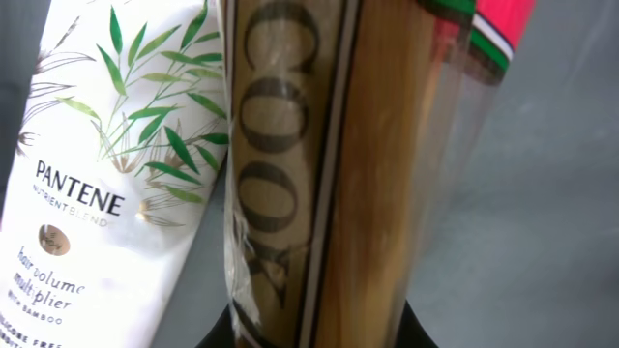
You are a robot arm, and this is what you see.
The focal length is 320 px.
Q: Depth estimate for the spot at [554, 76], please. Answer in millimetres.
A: Estimated at 85 mm.
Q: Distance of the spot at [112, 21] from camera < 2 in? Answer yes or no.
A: no
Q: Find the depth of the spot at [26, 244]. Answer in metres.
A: Around 0.098 m.
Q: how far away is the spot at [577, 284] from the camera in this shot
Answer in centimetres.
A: Depth: 9.6 cm.
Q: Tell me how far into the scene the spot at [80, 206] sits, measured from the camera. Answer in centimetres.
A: It's about 9.4 cm away.
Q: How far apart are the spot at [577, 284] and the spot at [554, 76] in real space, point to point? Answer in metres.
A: It comes to 0.064 m.
